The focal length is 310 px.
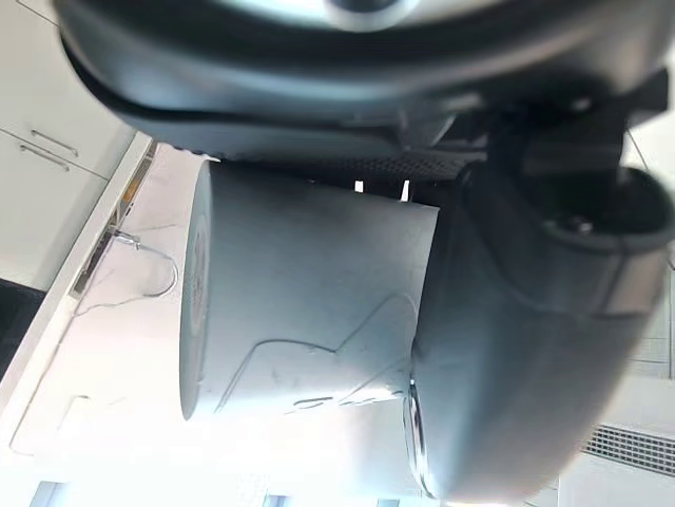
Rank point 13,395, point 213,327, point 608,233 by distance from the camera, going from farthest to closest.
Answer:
1. point 13,395
2. point 213,327
3. point 608,233

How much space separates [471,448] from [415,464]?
0.063 ft

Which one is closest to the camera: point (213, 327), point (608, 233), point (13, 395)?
point (608, 233)

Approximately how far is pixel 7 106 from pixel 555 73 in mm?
1432

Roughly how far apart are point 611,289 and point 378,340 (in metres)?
0.05

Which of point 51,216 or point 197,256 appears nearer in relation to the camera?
point 197,256

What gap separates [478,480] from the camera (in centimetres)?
6.5

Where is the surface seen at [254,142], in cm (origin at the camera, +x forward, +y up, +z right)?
(5.9, 2.4, -1.8)

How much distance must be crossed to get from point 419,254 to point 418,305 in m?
0.01

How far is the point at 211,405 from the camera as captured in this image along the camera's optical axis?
0.07m

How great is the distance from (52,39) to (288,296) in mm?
1487

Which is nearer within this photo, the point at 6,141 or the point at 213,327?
the point at 213,327

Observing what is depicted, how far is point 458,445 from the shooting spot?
61 millimetres

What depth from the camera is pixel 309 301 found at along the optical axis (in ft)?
0.23

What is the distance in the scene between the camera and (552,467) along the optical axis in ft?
0.20

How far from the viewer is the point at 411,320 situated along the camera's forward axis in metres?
0.08

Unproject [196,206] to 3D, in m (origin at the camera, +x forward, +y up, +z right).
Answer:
(0.077, 0.015, -0.038)

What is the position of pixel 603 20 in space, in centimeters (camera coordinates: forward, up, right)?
(3.8, 3.0, 3.1)

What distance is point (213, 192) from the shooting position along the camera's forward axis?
6.6cm

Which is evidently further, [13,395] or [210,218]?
[13,395]

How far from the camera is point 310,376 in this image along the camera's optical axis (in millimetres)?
71

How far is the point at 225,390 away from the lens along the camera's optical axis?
0.07 m

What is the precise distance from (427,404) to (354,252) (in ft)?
0.12
